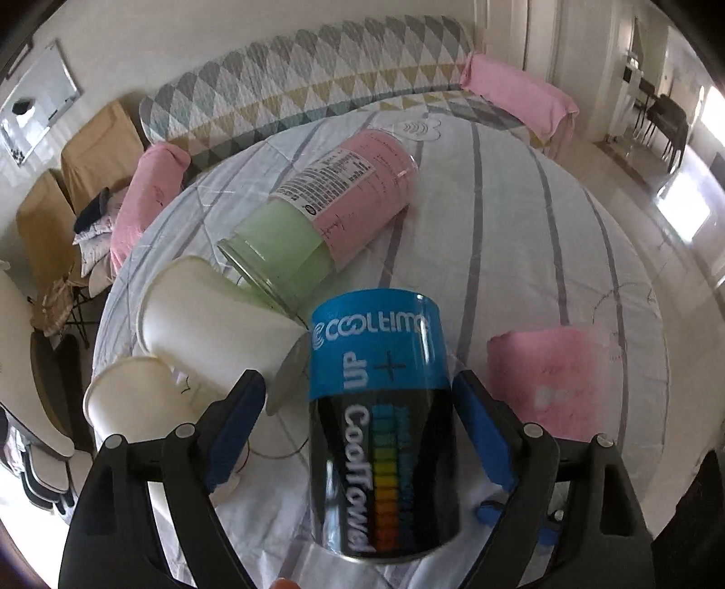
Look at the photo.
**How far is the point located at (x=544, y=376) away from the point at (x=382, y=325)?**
about 7.2 centimetres

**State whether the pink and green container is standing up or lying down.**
It is lying on its side.

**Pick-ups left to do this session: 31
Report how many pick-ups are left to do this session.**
31 pick-ups

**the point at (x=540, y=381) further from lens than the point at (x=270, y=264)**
no

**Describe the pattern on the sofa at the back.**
rows of triangles and diamonds

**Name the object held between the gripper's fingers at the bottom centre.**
It is a blue and black can.

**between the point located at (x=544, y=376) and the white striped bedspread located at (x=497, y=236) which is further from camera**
the white striped bedspread

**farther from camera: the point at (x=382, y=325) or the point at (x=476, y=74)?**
the point at (x=476, y=74)

